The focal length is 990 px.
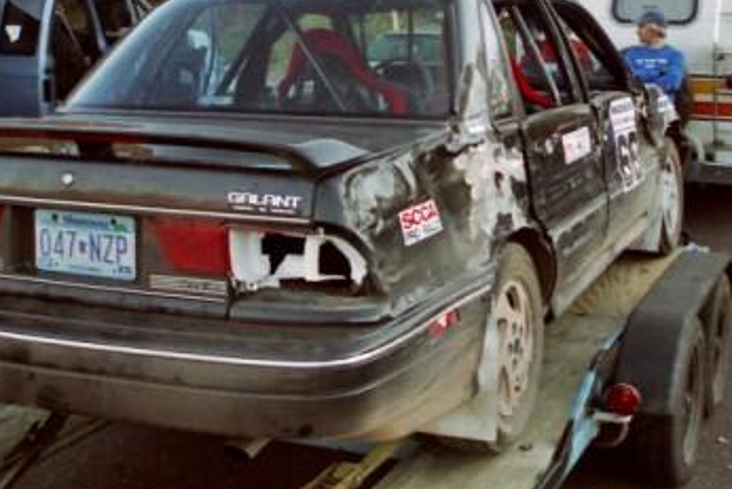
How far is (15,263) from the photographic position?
2.94 m

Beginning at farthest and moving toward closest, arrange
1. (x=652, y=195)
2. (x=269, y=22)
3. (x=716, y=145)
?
(x=716, y=145), (x=652, y=195), (x=269, y=22)

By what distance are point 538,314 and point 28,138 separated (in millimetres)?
1670

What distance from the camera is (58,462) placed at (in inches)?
169

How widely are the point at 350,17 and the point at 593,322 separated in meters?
1.60

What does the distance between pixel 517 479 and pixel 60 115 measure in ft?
6.25

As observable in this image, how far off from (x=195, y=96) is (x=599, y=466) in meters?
2.08

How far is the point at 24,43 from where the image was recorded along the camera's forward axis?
9.26 m

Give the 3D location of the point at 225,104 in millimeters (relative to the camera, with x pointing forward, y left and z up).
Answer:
(3502, 469, 486)

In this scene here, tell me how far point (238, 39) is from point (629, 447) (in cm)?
207

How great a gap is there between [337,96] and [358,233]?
1.03 meters

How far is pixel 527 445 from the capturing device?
3.12m

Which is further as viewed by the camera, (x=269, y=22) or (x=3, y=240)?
(x=269, y=22)

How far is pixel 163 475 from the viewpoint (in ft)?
13.5

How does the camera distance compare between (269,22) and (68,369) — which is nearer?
(68,369)

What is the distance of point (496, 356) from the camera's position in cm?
303

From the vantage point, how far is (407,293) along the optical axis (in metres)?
2.64

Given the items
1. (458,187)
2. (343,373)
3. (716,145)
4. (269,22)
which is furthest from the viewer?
(716,145)

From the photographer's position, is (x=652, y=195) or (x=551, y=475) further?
(x=652, y=195)

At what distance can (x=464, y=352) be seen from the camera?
112 inches

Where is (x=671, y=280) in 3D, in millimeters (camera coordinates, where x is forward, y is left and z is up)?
(3937, -1251, -154)

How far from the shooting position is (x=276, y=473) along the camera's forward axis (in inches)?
162

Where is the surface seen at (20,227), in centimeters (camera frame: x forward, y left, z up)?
(293, 92, 6)
